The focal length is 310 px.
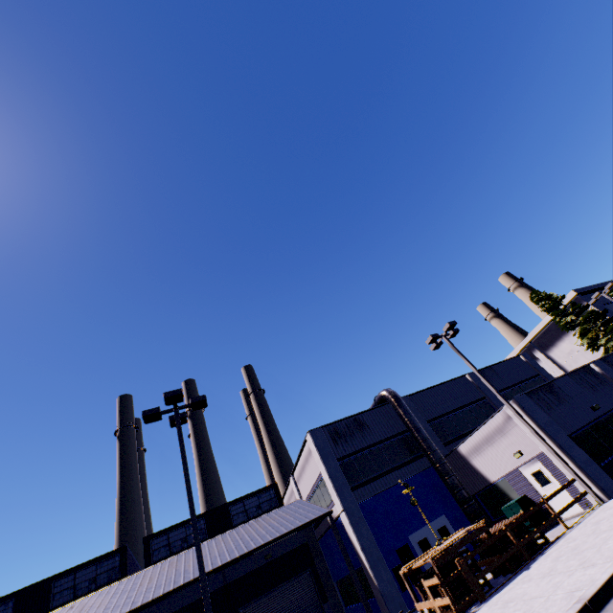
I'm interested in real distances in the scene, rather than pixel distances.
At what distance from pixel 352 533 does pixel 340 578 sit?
21.9 feet

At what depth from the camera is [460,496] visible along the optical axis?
18.8 m

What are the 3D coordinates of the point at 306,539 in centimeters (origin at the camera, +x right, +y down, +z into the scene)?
(-4, 1728, 2270)

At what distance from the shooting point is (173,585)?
15641 millimetres

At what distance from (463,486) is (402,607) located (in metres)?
7.39

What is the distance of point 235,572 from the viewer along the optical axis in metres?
20.7

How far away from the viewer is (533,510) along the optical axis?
12.5 m

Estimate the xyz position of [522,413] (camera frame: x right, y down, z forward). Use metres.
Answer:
(11.03, 5.45, 15.65)

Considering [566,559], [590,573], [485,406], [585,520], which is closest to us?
[590,573]

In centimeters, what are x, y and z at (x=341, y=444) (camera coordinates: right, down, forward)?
(239, 946, 2095)

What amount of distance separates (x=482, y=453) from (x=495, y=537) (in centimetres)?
766

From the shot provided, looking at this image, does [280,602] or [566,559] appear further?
[280,602]

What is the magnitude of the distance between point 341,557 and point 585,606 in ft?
56.1

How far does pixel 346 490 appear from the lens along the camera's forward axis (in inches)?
735

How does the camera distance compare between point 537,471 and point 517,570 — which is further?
point 537,471

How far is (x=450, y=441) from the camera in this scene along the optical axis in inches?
892

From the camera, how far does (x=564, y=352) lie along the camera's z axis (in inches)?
1783

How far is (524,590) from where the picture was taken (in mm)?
8961

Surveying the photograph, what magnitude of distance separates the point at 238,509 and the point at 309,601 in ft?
28.1

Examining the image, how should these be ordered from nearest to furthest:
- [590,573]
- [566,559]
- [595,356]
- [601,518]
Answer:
[590,573] < [566,559] < [601,518] < [595,356]

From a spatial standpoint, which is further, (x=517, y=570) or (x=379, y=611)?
(x=379, y=611)

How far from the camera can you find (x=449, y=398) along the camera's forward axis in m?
25.5

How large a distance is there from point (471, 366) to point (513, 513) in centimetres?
760
